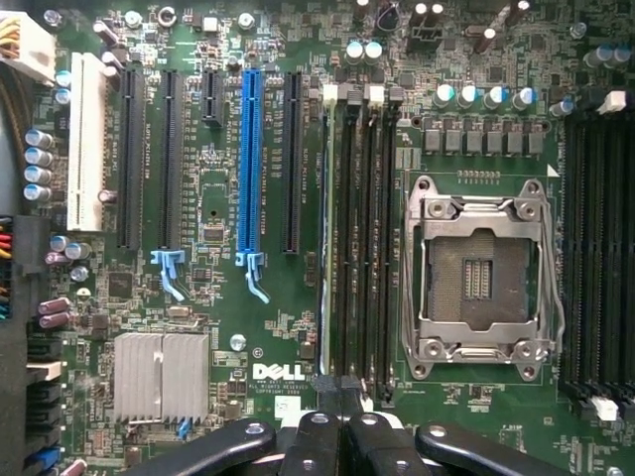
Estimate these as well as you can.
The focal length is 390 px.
Let me know the depth of the empty cpu socket at (483, 269).
A: 200mm
B: 118mm
=> A
What's the z-distance of point (374, 379) from the camera?
A: 199mm
B: 530mm
C: 324mm
=> A
Point (358, 17) is how far from the camera?
A: 100mm
B: 49mm
C: 201mm
=> C
I want to know how far the empty cpu socket at (483, 269) is from the ram at (324, 249).
A: 38mm
B: 82mm
C: 8mm
D: 18mm
=> B
Can you measure the white latches at (329, 94) to point (454, 114)?
A: 68mm
B: 111mm
=> A
Range to the white latches at (329, 94)?
A: 682mm
B: 185mm
C: 286mm
D: 441mm
=> B
Point (234, 126) from point (374, 379), distance?
A: 307mm
B: 149mm
=> B
Kindly provide the distance between point (64, 405) and point (470, 282).
A: 97mm
B: 64mm
C: 221mm
D: 146mm
=> C
